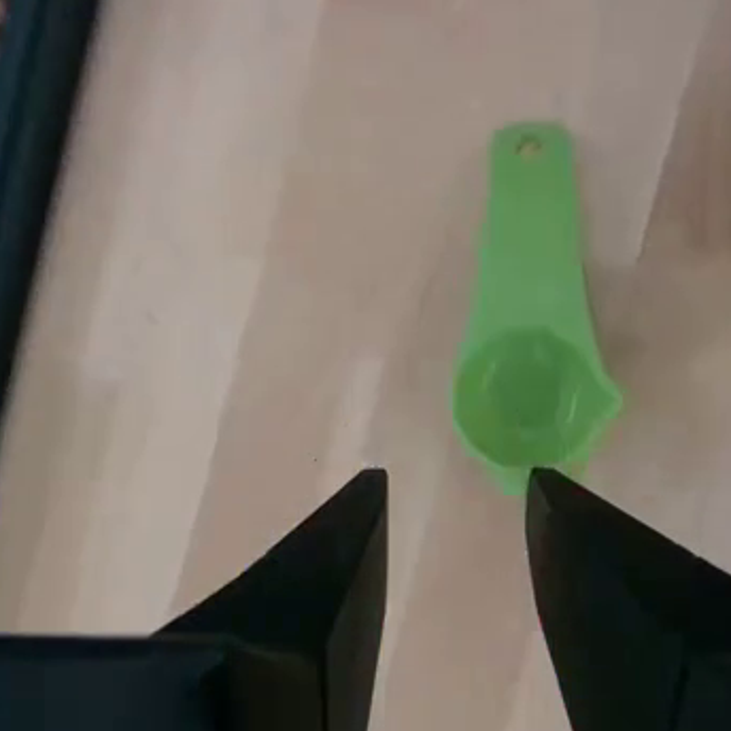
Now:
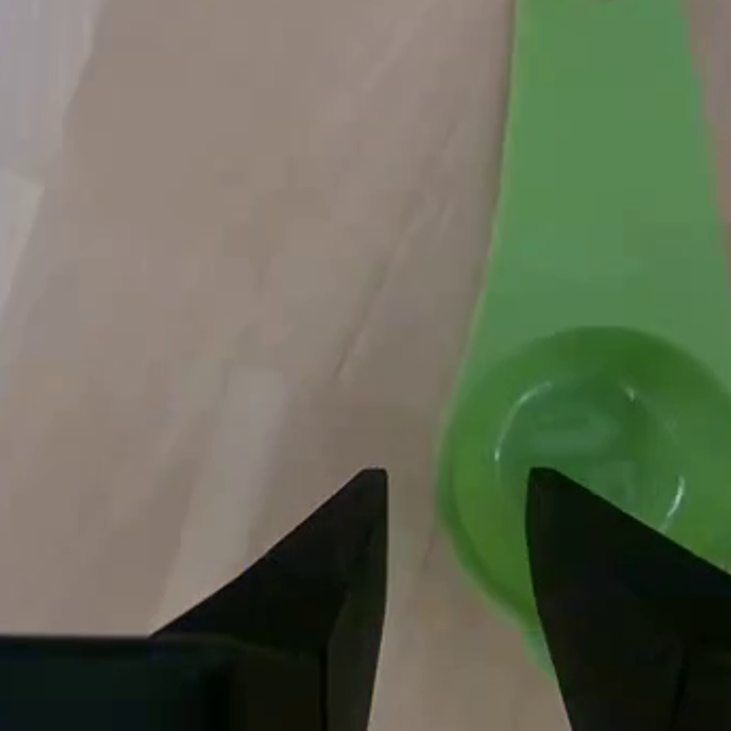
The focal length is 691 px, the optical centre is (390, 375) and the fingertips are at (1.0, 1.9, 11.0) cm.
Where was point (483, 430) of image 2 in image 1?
[474, 385]
